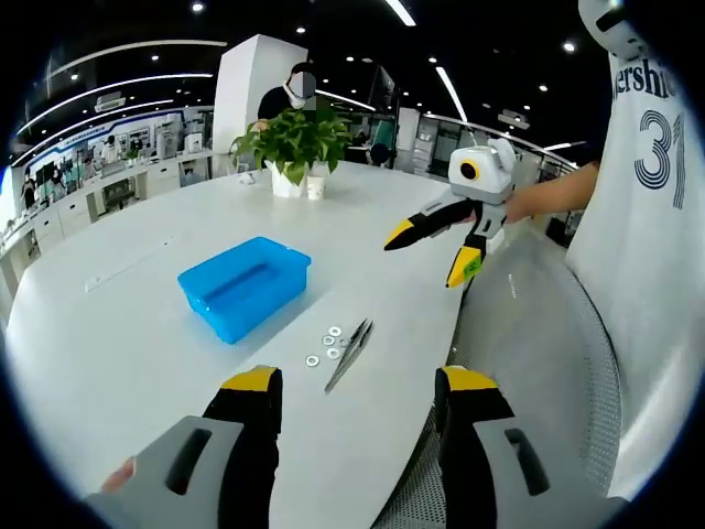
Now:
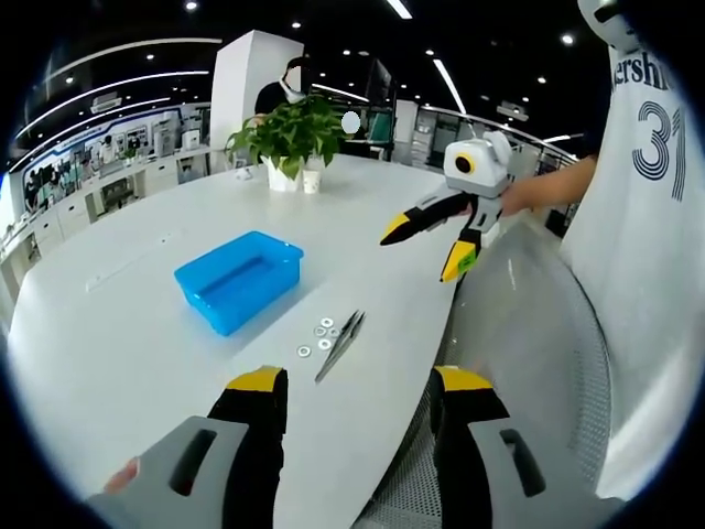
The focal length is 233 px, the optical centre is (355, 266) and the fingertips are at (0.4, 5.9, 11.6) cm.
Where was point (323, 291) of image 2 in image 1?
[328, 299]
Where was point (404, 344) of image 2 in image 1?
[412, 353]
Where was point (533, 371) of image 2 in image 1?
[541, 379]
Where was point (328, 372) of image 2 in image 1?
[337, 382]
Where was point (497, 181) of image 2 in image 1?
[502, 187]
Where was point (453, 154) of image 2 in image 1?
[458, 161]
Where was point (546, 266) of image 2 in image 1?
[552, 272]
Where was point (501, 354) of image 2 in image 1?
[510, 363]
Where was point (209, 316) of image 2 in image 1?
[213, 323]
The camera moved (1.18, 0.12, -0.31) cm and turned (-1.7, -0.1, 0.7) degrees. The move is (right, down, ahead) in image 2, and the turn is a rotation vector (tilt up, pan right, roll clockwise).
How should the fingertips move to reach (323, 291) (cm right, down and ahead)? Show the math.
Match in image 1: (328, 299)
Lens distortion: small
With the camera's turn undone = (328, 299) rotated by (1.7, 0.1, -0.7) degrees = (329, 292)
Disparity in x = 329 - 323 = 6 px, too small to triangulate
Depth ≈ 34.7 cm
Right of the camera = (x - centre x) · depth / focal length = (323 - 355) · 34.7 / 233 = -4.8 cm
Down from the camera = (y - centre y) · depth / focal length = (291 - 266) · 34.7 / 233 = 3.7 cm
From the fingertips = (right, down, depth) - fingertips = (-4.8, 3.7, 34.7) - (0.4, 5.9, 11.6) = (-5.2, -2.2, 23.1) cm
If I closed now, would that point be between the fingertips? no
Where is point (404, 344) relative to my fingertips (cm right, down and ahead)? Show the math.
Match in image 1: (412, 353)
Lens distortion: small
With the camera's turn undone = (412, 353) rotated by (1.7, 0.1, -0.7) degrees = (413, 345)
Disparity in x = 413 - 404 = 9 px, too small to triangulate
Depth ≈ 27.8 cm
Right of the camera ≈ 6.2 cm
Down from the camera ≈ 9.8 cm
From the fingertips = (right, down, depth) - fingertips = (6.2, 9.8, 27.8) - (0.4, 5.9, 11.6) = (5.8, 3.9, 16.2) cm
If I closed now, would that point be between the fingertips? no
